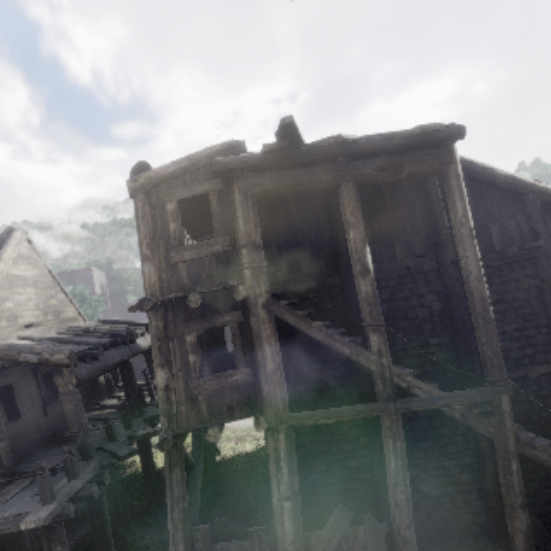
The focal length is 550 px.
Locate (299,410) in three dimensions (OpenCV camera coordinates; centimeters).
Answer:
(58, 335, 1342)

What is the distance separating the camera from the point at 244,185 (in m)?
11.7

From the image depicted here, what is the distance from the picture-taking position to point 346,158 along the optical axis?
11.8m

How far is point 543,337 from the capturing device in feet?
45.0

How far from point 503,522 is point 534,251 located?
668cm

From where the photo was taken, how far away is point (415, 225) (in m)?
14.0

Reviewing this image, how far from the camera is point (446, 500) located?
43.6 feet

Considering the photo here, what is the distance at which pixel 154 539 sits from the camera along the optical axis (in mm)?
13688

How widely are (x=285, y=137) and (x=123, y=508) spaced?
11.7m

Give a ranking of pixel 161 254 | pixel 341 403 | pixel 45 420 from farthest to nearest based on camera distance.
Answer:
pixel 45 420 > pixel 341 403 > pixel 161 254

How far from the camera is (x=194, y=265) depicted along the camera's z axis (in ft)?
38.8

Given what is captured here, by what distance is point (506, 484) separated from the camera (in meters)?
11.2

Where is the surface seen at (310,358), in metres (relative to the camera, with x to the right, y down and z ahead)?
(0.84, 2.09, 13.61)

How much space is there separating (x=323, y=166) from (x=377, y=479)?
24.5 ft

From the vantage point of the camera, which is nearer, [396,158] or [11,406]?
[396,158]

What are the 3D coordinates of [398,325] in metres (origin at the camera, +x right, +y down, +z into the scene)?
(3.03, 1.28, 13.71)

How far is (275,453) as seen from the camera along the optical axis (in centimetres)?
1110

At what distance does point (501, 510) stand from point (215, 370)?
1090cm

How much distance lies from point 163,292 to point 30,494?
5.01m

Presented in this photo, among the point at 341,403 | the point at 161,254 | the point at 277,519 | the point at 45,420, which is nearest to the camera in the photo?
the point at 277,519

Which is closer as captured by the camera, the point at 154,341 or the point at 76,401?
the point at 154,341

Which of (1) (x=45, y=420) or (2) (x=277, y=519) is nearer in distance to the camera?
(2) (x=277, y=519)

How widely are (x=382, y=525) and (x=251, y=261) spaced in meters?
6.05
